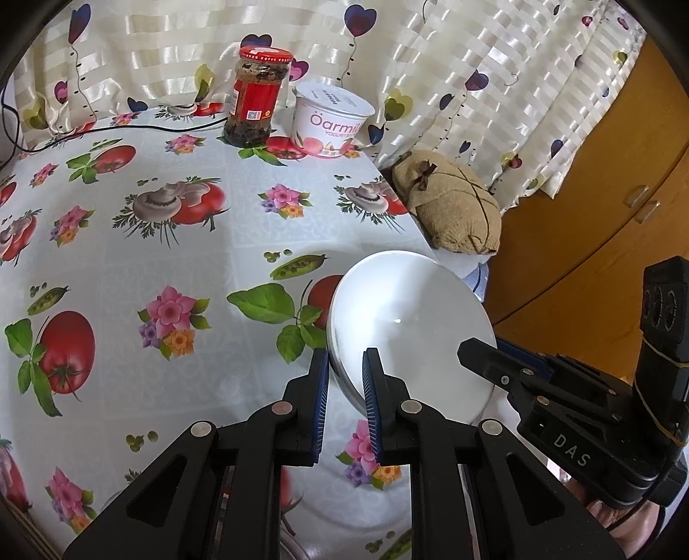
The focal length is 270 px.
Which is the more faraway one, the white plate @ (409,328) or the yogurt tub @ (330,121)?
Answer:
yogurt tub
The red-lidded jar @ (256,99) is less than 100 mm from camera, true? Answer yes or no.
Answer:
No
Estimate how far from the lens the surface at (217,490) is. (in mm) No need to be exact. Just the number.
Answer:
52
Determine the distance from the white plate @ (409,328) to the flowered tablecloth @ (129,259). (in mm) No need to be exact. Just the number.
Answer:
230
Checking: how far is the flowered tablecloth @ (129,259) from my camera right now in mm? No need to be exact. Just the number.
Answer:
168
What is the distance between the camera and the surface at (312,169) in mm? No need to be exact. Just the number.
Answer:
315
